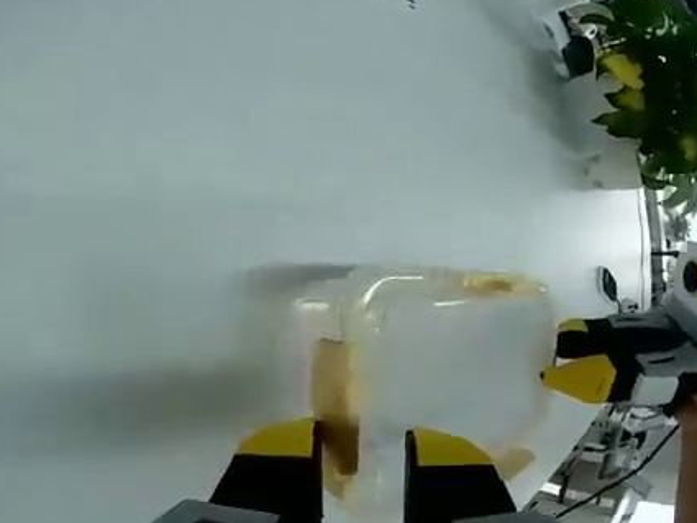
true distance the point at (x=542, y=481) to the point at (x=192, y=156) - 21.7 inches
shallower of the point at (x=394, y=92) and the point at (x=192, y=156) - the point at (x=192, y=156)
how much farther the point at (x=555, y=263) is than the point at (x=166, y=135) - 9.2 inches
the point at (x=476, y=118) distance to camera - 11.8 inches
distant one of the point at (x=171, y=394), the point at (x=542, y=481) - the point at (x=542, y=481)
